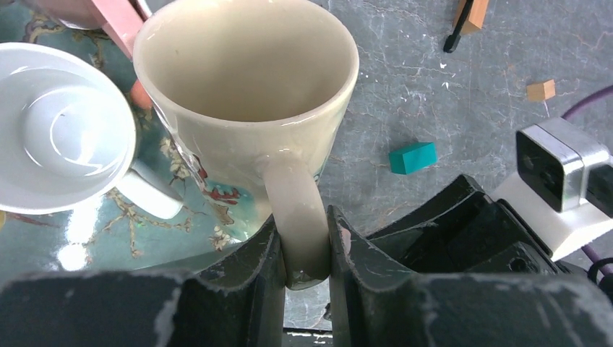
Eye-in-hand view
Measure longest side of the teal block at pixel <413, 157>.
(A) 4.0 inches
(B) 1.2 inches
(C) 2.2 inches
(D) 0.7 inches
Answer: C
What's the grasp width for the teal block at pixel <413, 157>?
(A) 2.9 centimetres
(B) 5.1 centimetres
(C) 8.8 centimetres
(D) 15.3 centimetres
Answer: A
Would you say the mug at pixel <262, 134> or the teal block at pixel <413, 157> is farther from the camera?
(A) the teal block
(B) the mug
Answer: A
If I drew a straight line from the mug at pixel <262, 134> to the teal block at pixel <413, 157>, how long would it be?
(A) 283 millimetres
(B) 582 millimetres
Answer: A
